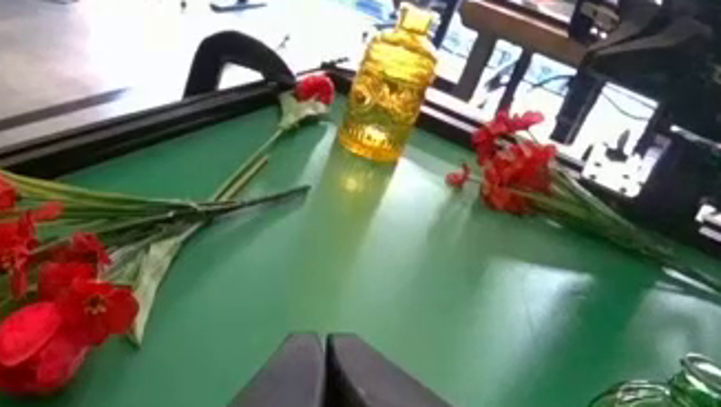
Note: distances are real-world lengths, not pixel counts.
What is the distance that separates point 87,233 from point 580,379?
28.7cm

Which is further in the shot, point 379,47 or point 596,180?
point 596,180

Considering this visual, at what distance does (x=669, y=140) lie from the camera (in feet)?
2.318

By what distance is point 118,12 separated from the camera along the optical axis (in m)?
3.910

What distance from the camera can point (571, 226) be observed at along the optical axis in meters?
0.650

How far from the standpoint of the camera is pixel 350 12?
4610 millimetres

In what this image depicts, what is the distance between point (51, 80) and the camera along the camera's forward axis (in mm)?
2792

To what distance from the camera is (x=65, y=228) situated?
33.7 centimetres

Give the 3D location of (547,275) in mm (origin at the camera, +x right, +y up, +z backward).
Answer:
(132, -53, -541)

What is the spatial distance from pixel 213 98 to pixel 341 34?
12.932ft

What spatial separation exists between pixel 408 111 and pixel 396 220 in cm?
13.2

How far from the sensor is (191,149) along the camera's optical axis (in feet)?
1.719

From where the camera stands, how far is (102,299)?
27.6 centimetres

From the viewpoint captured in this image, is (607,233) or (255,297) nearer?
(255,297)

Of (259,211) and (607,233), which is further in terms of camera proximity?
(607,233)

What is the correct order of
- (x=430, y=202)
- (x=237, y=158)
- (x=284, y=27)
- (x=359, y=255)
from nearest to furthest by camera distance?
1. (x=359, y=255)
2. (x=237, y=158)
3. (x=430, y=202)
4. (x=284, y=27)

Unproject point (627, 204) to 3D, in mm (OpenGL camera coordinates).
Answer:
(250, -3, -729)

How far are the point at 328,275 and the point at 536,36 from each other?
171.4 centimetres

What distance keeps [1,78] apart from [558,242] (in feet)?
8.587

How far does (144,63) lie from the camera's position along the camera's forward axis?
131.62 inches

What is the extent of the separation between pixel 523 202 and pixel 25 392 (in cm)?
47.2

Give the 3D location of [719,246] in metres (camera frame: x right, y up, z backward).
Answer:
(0.326, -0.041, -0.709)

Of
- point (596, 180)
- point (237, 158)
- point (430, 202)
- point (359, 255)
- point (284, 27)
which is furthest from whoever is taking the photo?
point (284, 27)
